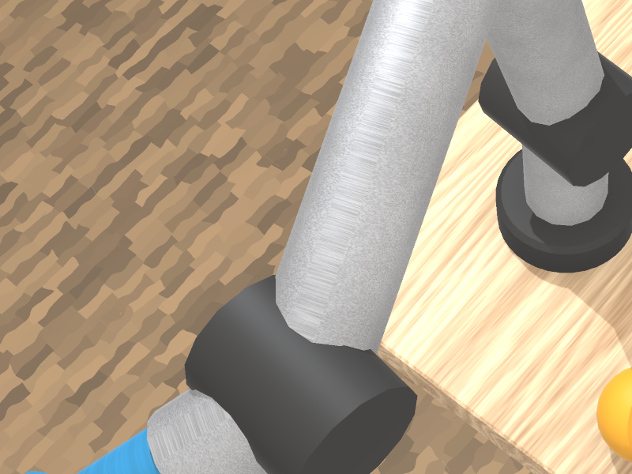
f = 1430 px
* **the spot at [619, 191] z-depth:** 99 centimetres
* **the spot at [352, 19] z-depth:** 220 centimetres
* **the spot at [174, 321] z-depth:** 198 centimetres
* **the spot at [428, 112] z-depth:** 65 centimetres
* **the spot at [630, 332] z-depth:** 98 centimetres
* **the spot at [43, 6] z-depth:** 231 centimetres
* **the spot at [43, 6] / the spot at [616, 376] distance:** 160 centimetres
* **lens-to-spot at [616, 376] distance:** 91 centimetres
